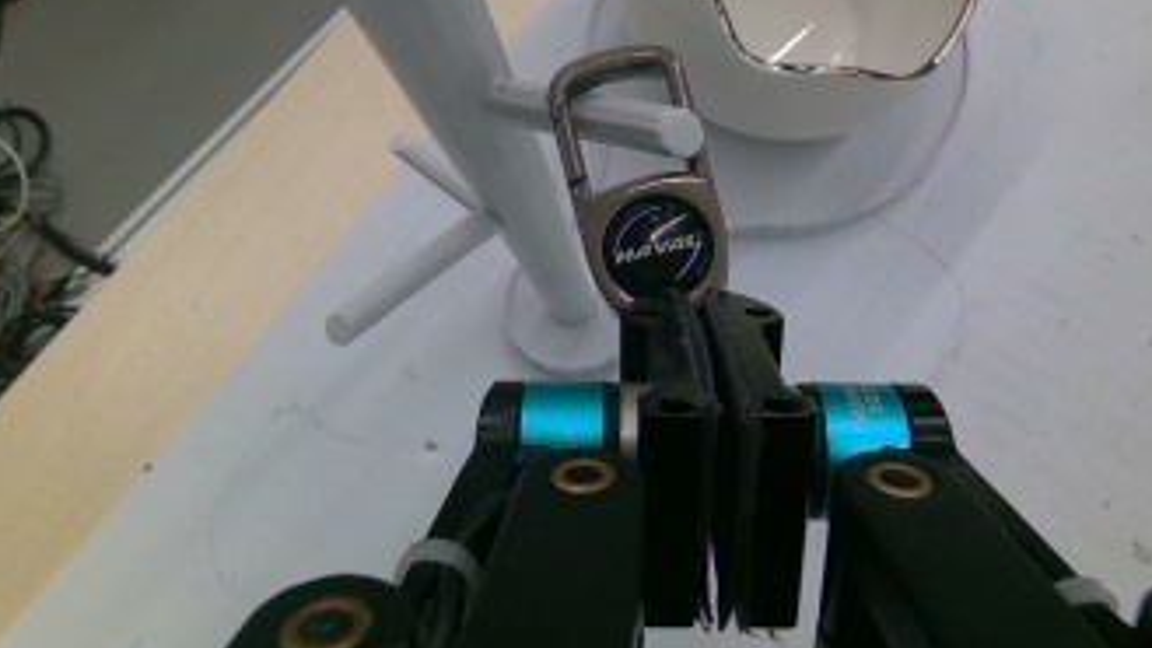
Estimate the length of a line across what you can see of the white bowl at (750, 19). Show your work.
Actual size ≈ 12.1 cm
Endpoints: (628, 19), (964, 19)
Size in pixels = 964 - 628 = 336 px
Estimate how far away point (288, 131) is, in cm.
37.1
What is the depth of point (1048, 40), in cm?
34.3
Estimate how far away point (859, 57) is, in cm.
32.5
